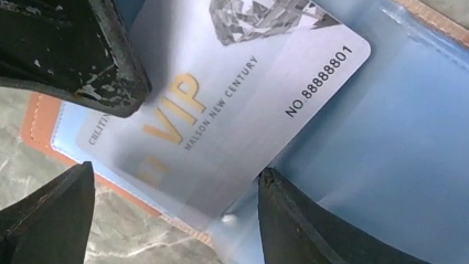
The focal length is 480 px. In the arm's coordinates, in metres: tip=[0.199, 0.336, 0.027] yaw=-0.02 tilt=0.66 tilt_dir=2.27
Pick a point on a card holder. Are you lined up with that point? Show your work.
Card holder: at (445, 154)
Going straight down, the gripper lands at: (174, 174)
Offset right in the image ≈ 0.073 m
Offset up in the image ≈ 0.021 m
Image right, in the arm's axes = (cos(yaw), sin(yaw)) = (cos(-0.02), sin(-0.02)) = (1.000, -0.020)
Image up, in the arm's axes = (-sin(yaw), cos(yaw)) = (0.020, 1.000)
Move = offset right × image right + offset up × image up = 0.073 × (1.000, -0.020) + 0.021 × (0.020, 1.000) = (0.073, 0.020) m
Goal = tip + move = (0.199, 0.336) + (0.073, 0.020) = (0.272, 0.356) m
Distance to move = √(0.073² + 0.020²) = 0.076 m
Lined up (within 0.02 m)? 0.076 ≥ 0.02, so no
